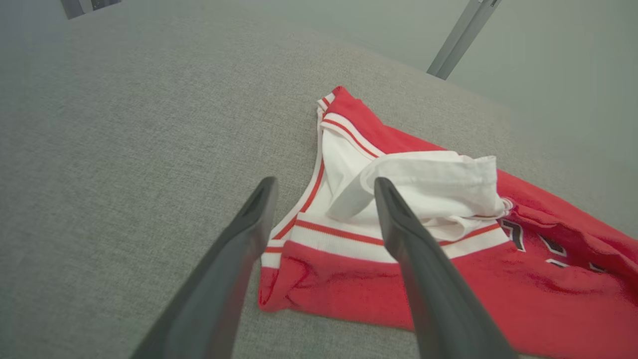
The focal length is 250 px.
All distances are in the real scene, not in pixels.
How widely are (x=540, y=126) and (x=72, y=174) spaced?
1.904 ft

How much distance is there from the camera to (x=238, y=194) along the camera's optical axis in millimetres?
166

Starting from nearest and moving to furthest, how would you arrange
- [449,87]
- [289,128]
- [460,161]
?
[460,161] < [289,128] < [449,87]

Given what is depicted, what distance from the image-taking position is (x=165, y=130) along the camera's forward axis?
0.593ft

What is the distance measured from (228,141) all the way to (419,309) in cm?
16.9

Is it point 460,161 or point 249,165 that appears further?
point 249,165

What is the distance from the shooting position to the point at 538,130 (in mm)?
374

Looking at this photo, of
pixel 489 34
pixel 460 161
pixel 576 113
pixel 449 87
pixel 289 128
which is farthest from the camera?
pixel 576 113

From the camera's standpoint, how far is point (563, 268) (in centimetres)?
18.5

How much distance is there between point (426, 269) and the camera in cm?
6.7

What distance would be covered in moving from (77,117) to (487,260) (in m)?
0.32

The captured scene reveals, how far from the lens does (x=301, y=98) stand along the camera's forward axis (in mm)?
244

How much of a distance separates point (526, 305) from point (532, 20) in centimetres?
75.5

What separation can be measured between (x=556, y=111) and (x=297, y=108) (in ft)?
3.02

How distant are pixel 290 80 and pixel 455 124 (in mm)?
205

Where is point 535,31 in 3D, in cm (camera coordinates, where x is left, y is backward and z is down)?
(-56.3, -60.4, -36.9)

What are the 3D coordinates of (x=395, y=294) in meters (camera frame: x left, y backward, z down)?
(-0.047, -0.149, 0.076)

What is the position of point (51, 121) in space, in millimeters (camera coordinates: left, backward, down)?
(191, -162, -36)

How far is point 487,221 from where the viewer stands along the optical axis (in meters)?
0.17

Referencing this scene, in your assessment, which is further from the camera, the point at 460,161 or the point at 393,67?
the point at 393,67

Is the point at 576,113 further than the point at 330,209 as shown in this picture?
Yes

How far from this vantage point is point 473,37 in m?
0.64

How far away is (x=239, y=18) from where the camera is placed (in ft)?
1.12
